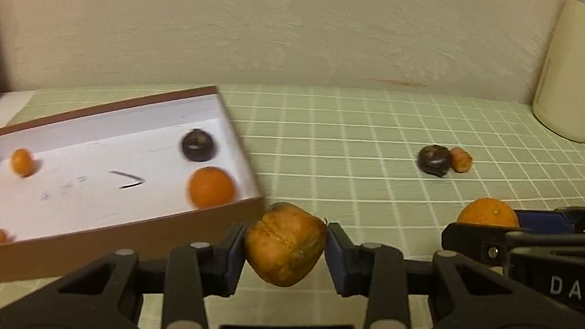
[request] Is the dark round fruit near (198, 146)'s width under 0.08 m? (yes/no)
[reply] yes
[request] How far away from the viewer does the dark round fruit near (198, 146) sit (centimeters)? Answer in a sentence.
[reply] The dark round fruit near (198, 146) sits 34.4 cm from the camera.
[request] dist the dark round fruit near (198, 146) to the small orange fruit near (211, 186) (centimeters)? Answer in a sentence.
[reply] The segment joining the dark round fruit near (198, 146) and the small orange fruit near (211, 186) has a length of 8.2 cm.
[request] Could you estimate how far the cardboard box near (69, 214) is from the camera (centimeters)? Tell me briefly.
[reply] The depth of the cardboard box near (69, 214) is 27.6 cm.
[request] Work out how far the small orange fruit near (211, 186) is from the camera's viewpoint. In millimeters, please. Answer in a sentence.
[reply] The camera is separated from the small orange fruit near (211, 186) by 275 mm.
